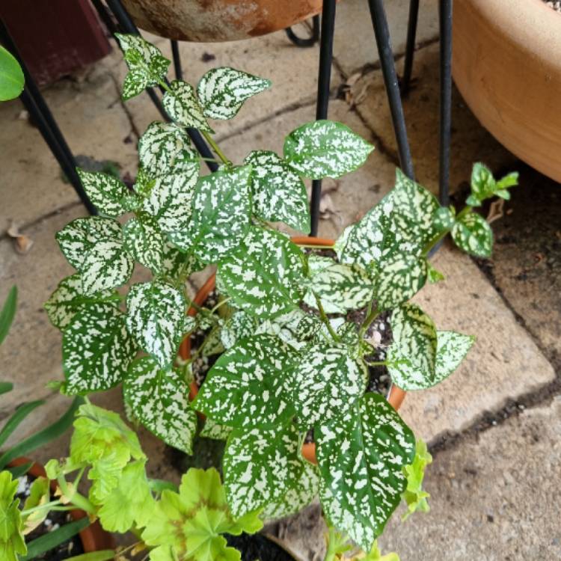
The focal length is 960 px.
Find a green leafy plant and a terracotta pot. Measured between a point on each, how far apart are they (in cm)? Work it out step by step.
Green leafy plant: at (262, 305), depth ~ 49.4 cm
Terracotta pot: at (204, 294), depth ~ 71.0 cm
Offset in the image plane ~ 4.7 cm
Depth offset = 71.0 - 49.4 = 21.6 cm
Total distance = sqrt(offset in the image plane**2 + depth offset**2) = sqrt(4.7**2 + 21.6**2) = 22.1 cm
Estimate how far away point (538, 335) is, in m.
0.80
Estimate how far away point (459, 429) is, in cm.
77.0
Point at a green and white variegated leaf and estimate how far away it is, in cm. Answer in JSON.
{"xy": [363, 467], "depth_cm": 48.8}
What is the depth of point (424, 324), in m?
0.47
